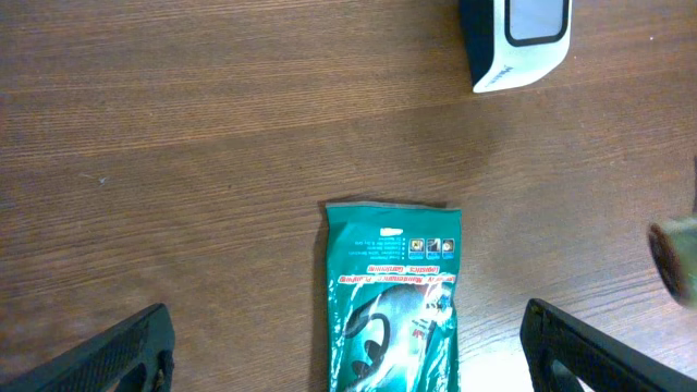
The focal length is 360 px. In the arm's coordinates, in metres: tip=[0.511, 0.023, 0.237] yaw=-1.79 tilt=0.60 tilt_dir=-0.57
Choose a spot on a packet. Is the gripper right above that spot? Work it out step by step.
Packet: at (393, 243)
Where the gripper would land: (290, 256)
Gap right in the picture: about 0.096 m
Gap up in the picture: about 0.013 m
Picture right, in the arm's axes = (cos(yaw), sin(yaw)) = (cos(-1.79), sin(-1.79)) = (-0.217, -0.976)
Picture up, in the arm's axes = (-sin(yaw), cos(yaw)) = (0.976, -0.217)
Move = gap right * picture right + gap up * picture up = 0.096 * (-0.217, -0.976) + 0.013 * (0.976, -0.217) = (-0.008, -0.097) m
Target = tip + move = (0.511, 0.023) + (-0.008, -0.097) = (0.503, -0.074) m
Distance to move = sqrt((-0.008)^2 + (-0.097)^2) = 0.097 m
Lined up (within 0.02 m)? 0.097 >= 0.02, so no
